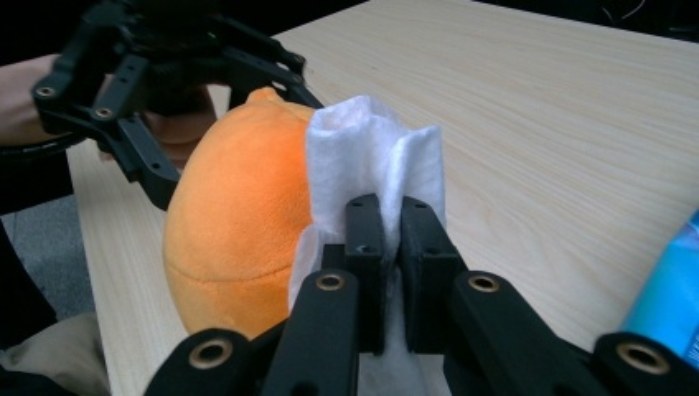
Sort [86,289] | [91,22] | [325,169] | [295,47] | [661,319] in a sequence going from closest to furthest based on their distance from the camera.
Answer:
[325,169] → [661,319] → [91,22] → [295,47] → [86,289]

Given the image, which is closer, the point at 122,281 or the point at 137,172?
the point at 137,172

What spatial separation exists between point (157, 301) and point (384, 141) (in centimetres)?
20.6

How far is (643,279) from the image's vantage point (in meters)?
0.200

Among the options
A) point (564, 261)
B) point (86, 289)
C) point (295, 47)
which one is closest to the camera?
point (564, 261)

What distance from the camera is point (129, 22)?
7.06 inches

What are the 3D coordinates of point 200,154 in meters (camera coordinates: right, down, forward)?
(-0.052, -0.016, 0.126)

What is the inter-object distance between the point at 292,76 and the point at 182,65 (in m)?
0.061

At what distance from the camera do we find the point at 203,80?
0.675 feet

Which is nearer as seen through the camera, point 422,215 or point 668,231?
point 422,215

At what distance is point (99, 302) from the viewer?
9.47 inches

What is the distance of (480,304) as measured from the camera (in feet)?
0.208

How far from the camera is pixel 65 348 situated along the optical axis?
306 mm

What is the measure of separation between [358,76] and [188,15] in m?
0.255

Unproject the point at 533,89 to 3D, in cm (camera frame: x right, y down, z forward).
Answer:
(18.5, -11.0, 35.7)

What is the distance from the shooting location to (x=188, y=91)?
8.31 inches

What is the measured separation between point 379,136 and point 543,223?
182mm

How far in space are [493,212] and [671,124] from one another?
18.2 centimetres

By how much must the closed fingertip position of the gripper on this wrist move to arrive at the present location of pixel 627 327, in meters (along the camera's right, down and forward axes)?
(0.095, 0.039, 0.020)

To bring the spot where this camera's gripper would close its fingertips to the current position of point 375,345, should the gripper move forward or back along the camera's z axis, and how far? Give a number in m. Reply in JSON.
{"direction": "back", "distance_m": 0.032}

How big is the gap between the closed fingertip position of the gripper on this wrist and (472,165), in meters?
0.200

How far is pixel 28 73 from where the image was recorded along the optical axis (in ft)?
0.809

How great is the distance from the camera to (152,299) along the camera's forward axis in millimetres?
236

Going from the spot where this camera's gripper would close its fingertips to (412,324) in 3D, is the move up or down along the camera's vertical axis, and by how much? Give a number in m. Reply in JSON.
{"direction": "down", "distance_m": 0.020}

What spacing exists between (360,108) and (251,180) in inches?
1.60

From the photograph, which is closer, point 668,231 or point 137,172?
point 137,172

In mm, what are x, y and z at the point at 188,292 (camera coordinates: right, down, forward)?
(-51, 30, 113)
